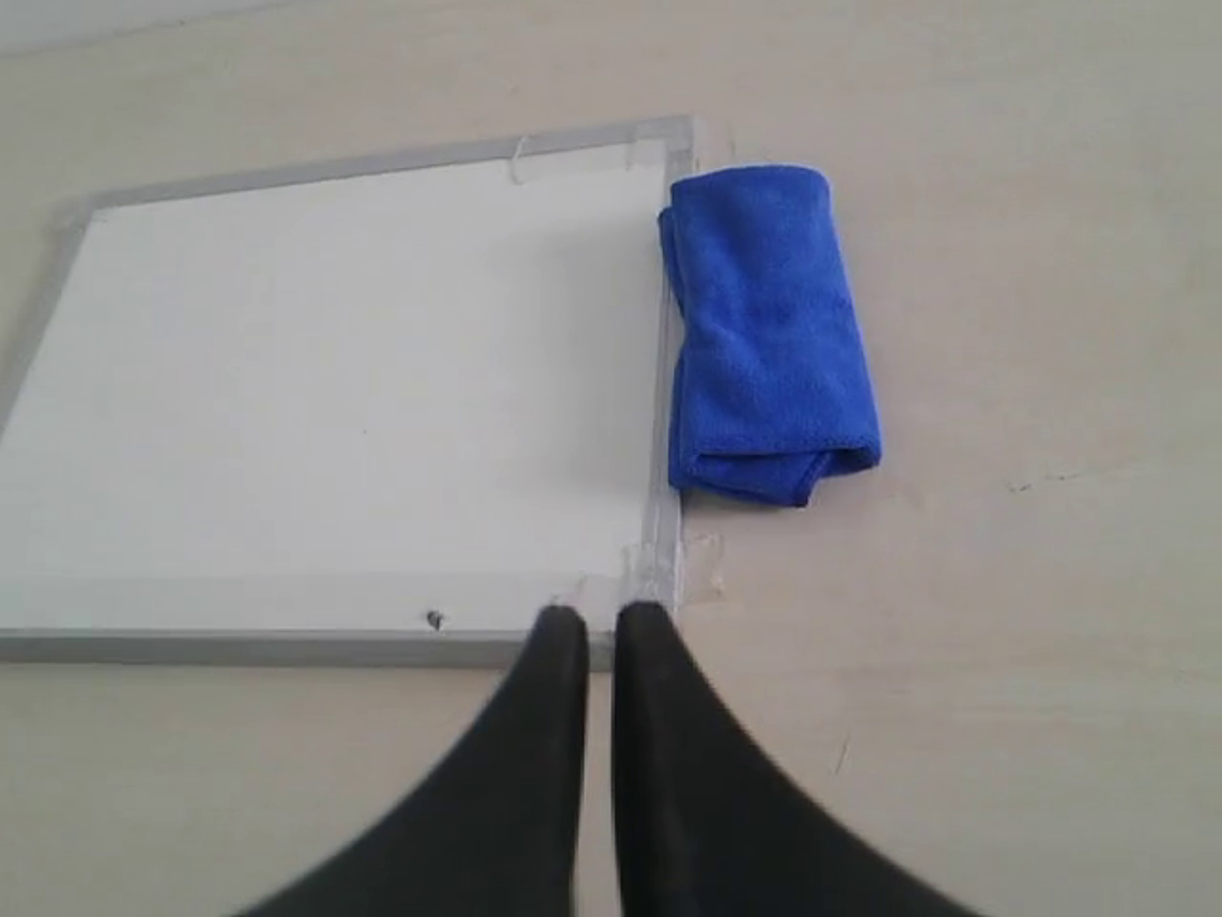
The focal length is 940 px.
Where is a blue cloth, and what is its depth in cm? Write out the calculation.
Pixel: (768, 331)
Edge pixels: (682, 338), (862, 332)
Span in the image = √((862 − 682)² + (338 − 332)²) = 180 px
Physical span ≈ 7.9 cm
Distance = focal length × physical span ÷ span in the image = 940 × 7.9 ÷ 180 = 41.3 cm
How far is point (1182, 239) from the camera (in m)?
0.418
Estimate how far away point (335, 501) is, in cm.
46.6
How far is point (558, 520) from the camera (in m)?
0.428
